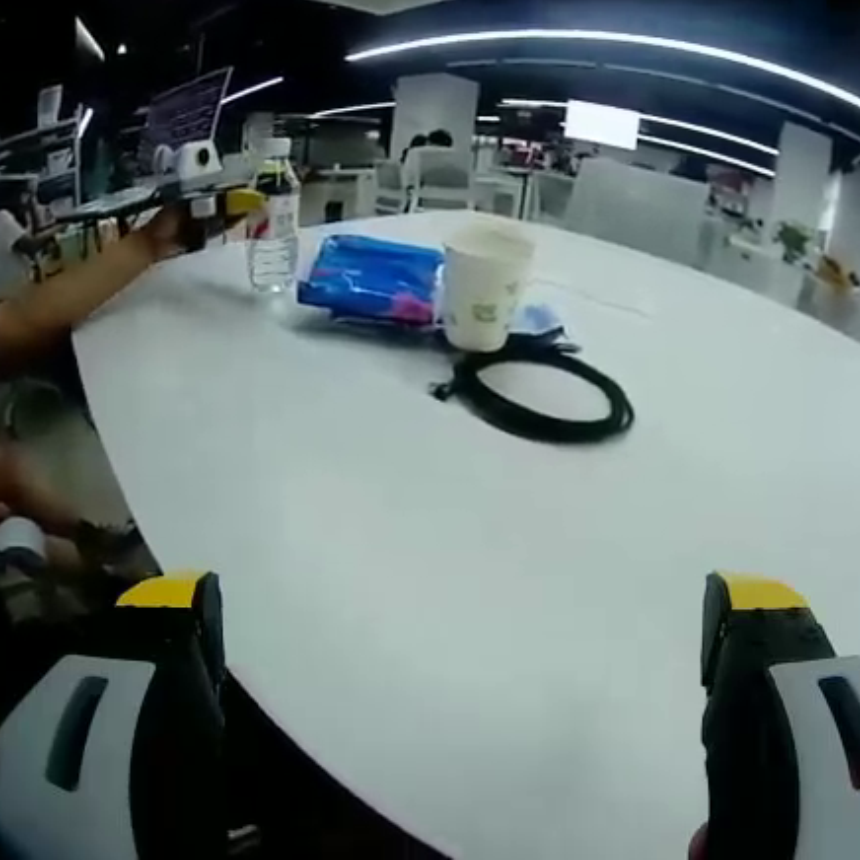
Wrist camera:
Between the white paper cup @ (480, 322) and the bottle @ (273, 233), the object deeper in the scene is the bottle.
For the white paper cup @ (480, 322), the width is 5.8 cm.
